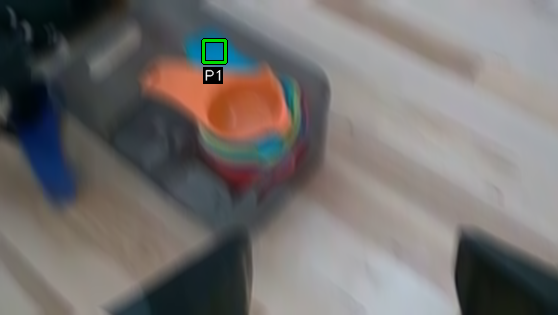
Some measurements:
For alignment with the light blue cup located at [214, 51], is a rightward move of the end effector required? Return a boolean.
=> false
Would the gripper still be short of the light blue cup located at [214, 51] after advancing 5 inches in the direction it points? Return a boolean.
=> true
